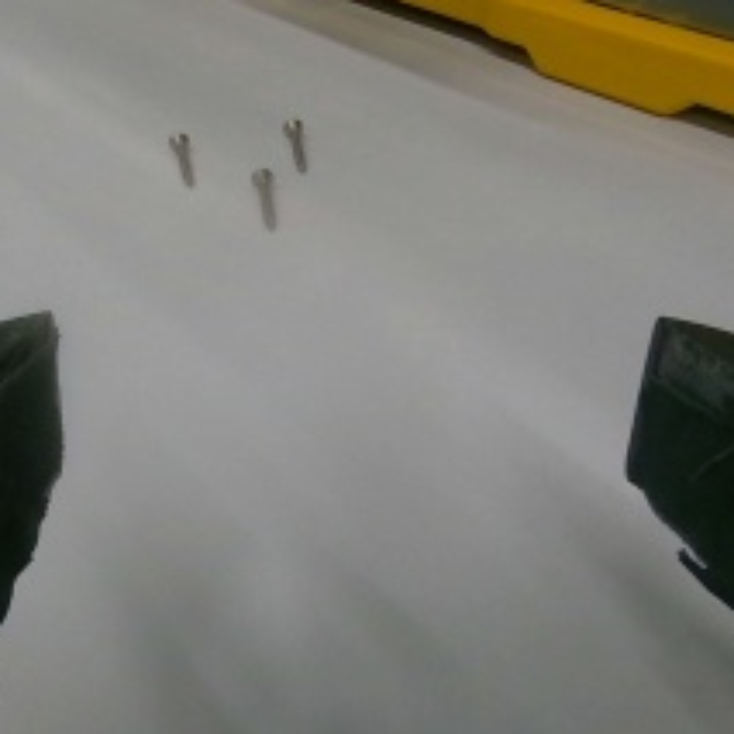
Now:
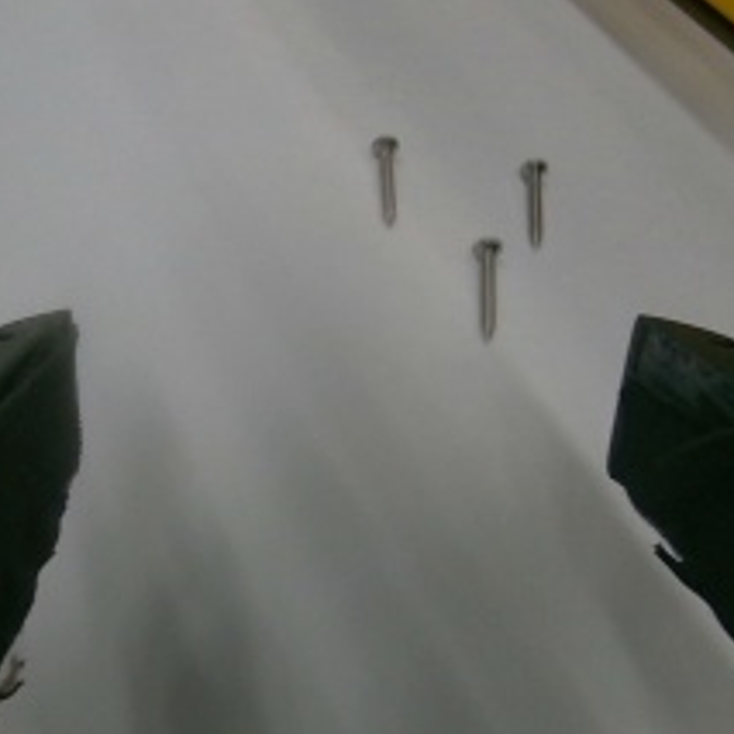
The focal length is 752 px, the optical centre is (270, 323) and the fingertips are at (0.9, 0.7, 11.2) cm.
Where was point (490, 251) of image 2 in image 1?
[264, 178]
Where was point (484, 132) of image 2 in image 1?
[253, 118]
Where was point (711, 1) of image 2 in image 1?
[410, 2]
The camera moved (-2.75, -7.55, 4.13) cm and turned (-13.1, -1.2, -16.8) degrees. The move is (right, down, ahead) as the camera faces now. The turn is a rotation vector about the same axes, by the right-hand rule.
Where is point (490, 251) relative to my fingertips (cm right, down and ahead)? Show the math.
In image 1: (264, 178)
Lens distortion: small
With the camera's turn undone = (264, 178) rotated by (13.1, 1.2, 16.8) degrees = (351, -2)
Parallax in y = -2 - 251 = -253 px
Pixels from centre = -2 - 323 = -325 px
Depth = (focal length * move down - pixels from centre * move ahead) / parallax = (752 * (-7.55) - (-325) * 4.13) / (-253) = (-5677.6 - (-1342.25)) / (-253) = -4335.35 / (-253) = 17.1 cm
Right of the camera = (x - centre x) * depth / focal length = (490 - 270) * 17.1 / 752 = 5.0 cm
Down from the camera = (y - centre y) * depth / focal length = (251 - 323) * 17.1 / 752 = -1.6 cm
From the fingertips = (right, down, depth) - fingertips = (5.0, -1.6, 17.1) - (0.9, 0.7, 11.2) = (4.1, -2.3, 5.9) cm
Would the fingertips close on that exact spot? no
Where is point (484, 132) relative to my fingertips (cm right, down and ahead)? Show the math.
In image 1: (253, 118)
Lens distortion: small
With the camera's turn undone = (253, 118) rotated by (13.1, 1.2, 16.8) degrees = (360, -74)
Parallax in y = -74 - 132 = -206 px
Pixels from centre = -74 - 323 = -397 px
Depth = (focal length * move down - pixels from centre * move ahead) / parallax = (752 * (-7.55) - (-397) * 4.13) / (-206) = (-5677.6 - (-1639.61)) / (-206) = -4037.99 / (-206) = 19.6 cm
Right of the camera = (x - centre x) * depth / focal length = (484 - 270) * 19.6 / 752 = 5.6 cm
Down from the camera = (y - centre y) * depth / focal length = (132 - 323) * 19.6 / 752 = -5.0 cm
From the fingertips = (right, down, depth) - fingertips = (5.6, -5.0, 19.6) - (0.9, 0.7, 11.2) = (4.7, -5.7, 8.4) cm
Would the fingertips close on that exact spot? no
